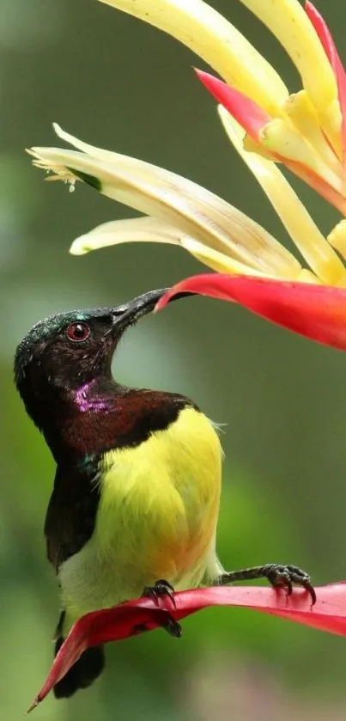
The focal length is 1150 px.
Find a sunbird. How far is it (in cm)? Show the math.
Pixel: (121, 478)
Opposite edges: (76, 313), (173, 632)
Size in pixels = sqrt((173 - 76)**2 + (632 - 313)**2) = 333 px
True size ~ 6.2 cm
Depth = focal length * true size / size in pixels = 1150 * 6.2 / 333 = 21.4 cm
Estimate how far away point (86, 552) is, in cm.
21.7
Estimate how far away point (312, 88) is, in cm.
16.3
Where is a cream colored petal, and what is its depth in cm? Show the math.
Pixel: (178, 207)
Opposite edges: (36, 148), (299, 264)
Size in pixels = sqrt((299 - 36)**2 + (264 - 148)**2) = 287 px
True size ~ 4.3 cm
Depth = focal length * true size / size in pixels = 1150 * 4.3 / 287 = 17.2 cm
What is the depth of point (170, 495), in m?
0.212
